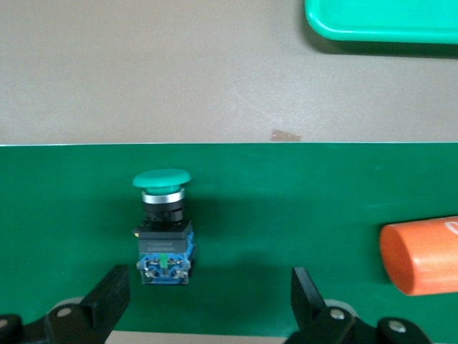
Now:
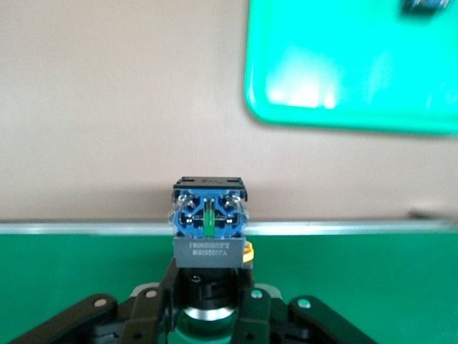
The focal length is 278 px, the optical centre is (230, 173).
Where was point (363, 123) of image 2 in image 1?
[440, 36]
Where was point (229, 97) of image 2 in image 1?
[285, 20]
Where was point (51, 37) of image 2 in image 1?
out of view
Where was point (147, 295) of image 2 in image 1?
on the gripper
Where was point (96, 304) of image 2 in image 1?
on the gripper
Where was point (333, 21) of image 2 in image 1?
out of view
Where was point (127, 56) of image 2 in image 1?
out of view
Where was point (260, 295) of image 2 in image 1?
on the gripper
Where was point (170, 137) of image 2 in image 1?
[221, 64]
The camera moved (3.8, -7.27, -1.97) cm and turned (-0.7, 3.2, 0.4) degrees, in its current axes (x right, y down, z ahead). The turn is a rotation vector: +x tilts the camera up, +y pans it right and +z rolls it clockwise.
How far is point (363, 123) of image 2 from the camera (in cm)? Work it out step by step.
Match in image 1: (440, 36)
Lens distortion: small
Corrected for the turn = (440, 36) rotated by (0.7, -3.2, -0.4) degrees = (417, 36)
Shift in y = 36 − 123 = -87 px
Pixels from centre = 36 − 173 = -137 px
Depth = (focal length × move down − pixels from centre × move ahead) / shift = (278 × (-7.27) − (-137) × (-1.97)) / (-87) = (-2021.06 − 269.89) / (-87) = -2290.95 / (-87) = 26.3 cm
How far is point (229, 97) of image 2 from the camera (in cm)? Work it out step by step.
Match in image 1: (285, 20)
Lens distortion: small
Corrected for the turn = (285, 20) rotated by (0.7, -3.2, -0.4) degrees = (268, 17)
Shift in y = 17 − 97 = -80 px
Pixels from centre = 17 − 173 = -156 px
Depth = (focal length × move down − pixels from centre × move ahead) / shift = (278 × (-7.27) − (-156) × (-1.97)) / (-80) = (-2021.06 − 307.32) / (-80) = -2328.38 / (-80) = 29.1 cm
